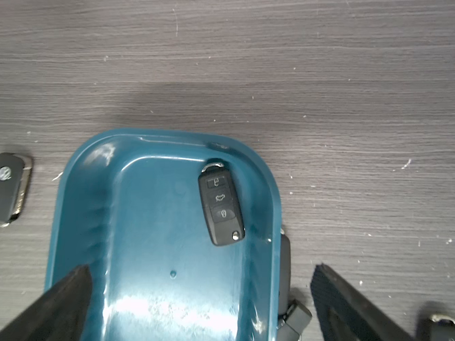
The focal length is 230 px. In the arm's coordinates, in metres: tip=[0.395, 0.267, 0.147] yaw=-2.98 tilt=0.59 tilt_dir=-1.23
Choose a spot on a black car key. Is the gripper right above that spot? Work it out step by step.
Black car key: at (223, 219)
Spot straight below the gripper: (224, 222)
Error right in the picture ≈ -0.001 m
Error up in the picture ≈ 0.003 m
Picture right, in the arm's axes = (cos(yaw), sin(yaw)) = (cos(-2.98), sin(-2.98)) = (-0.987, -0.161)
Picture up, in the arm's axes = (-sin(yaw), cos(yaw)) = (0.161, -0.987)
Move = error right · picture right + error up · picture up = -0.001 · (-0.987, -0.161) + 0.003 · (0.161, -0.987) = (0.001, -0.003) m
New position = tip + move = (0.395, 0.267) + (0.001, -0.003) = (0.396, 0.264) m
Length of the move = √(0.001² + (-0.003)²) = 0.003 m
Lined up (within 0.02 m)? 0.003 < 0.02, so yes
